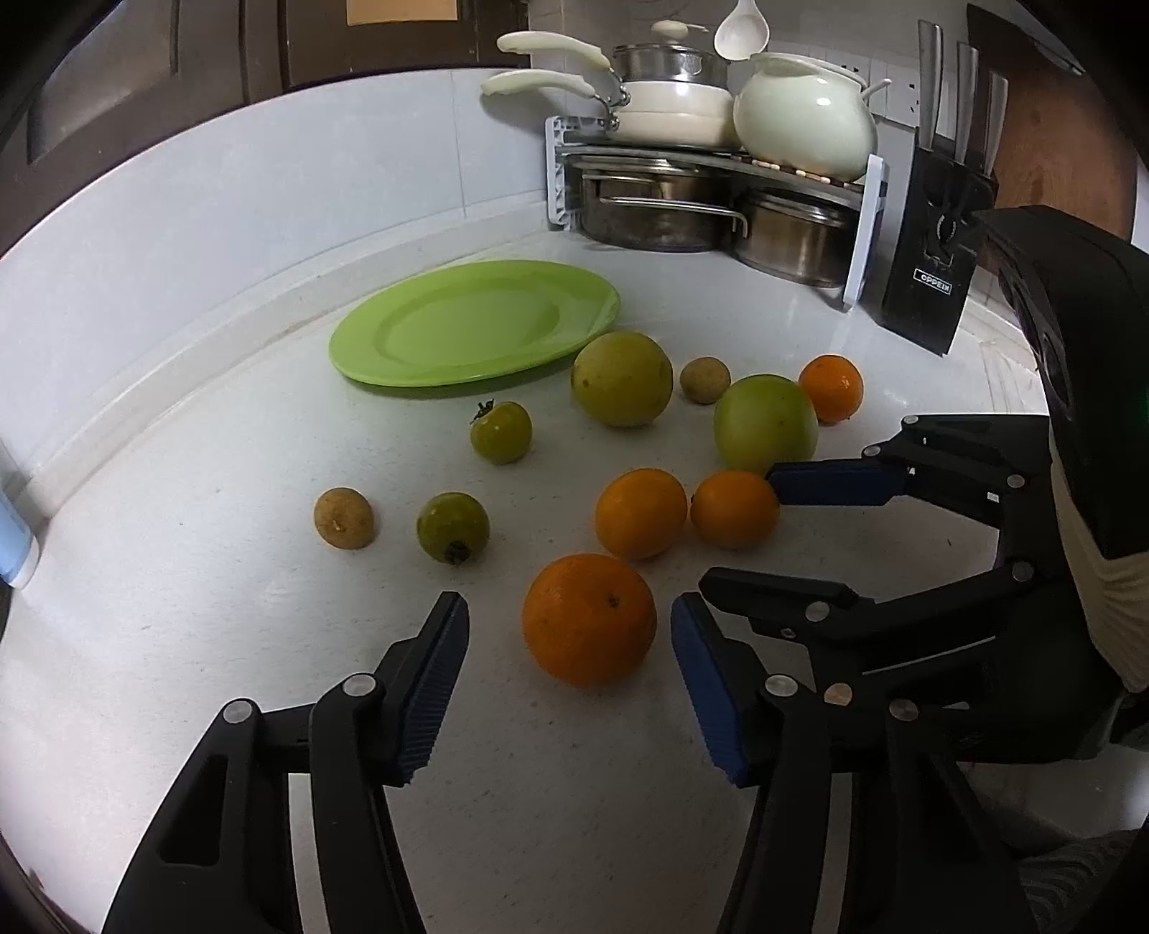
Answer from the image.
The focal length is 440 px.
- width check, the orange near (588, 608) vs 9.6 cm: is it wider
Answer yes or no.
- no
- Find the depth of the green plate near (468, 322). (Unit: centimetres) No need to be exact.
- About 32 cm from the camera.
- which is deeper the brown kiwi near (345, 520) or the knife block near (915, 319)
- The knife block is further away.
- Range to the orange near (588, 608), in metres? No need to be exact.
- Roughly 0.12 m from the viewpoint.
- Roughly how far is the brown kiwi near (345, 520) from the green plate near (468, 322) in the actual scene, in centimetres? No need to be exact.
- About 21 cm apart.
